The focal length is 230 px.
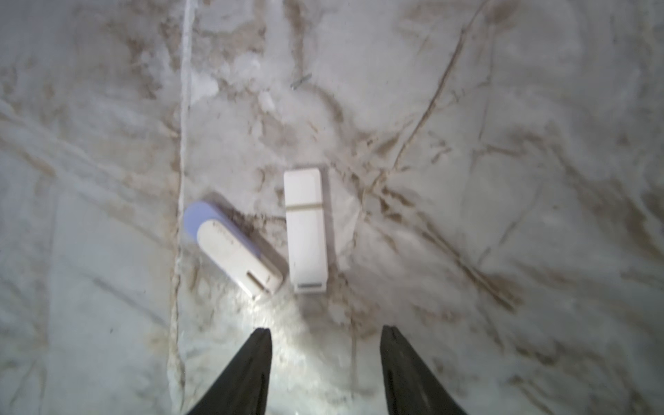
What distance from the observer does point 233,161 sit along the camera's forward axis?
12.2 centimetres

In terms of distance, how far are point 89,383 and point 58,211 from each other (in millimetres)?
93

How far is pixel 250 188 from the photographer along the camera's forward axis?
0.121m

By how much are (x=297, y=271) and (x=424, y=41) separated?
11.9cm

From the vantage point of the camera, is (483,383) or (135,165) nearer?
(483,383)

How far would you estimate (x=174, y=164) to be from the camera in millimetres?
125

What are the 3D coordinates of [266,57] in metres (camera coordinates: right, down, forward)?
(-0.035, -0.073, 0.122)

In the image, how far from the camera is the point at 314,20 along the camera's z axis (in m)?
0.120

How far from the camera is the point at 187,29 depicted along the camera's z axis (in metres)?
0.127

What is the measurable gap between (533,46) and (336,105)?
0.093 meters

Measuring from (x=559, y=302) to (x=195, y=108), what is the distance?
197 millimetres

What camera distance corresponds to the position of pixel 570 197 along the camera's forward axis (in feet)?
0.347

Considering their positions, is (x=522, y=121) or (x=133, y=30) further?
(x=133, y=30)

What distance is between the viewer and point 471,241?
109 millimetres

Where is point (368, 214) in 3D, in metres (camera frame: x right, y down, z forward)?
(0.018, 0.003, 0.114)

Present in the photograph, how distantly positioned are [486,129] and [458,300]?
7.5 cm

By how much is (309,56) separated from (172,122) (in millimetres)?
81

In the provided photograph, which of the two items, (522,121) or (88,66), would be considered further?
(88,66)

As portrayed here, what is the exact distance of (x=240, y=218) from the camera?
0.397 feet

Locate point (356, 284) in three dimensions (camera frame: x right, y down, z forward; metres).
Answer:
(0.012, 0.035, 0.114)

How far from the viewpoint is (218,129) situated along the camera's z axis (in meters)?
0.123
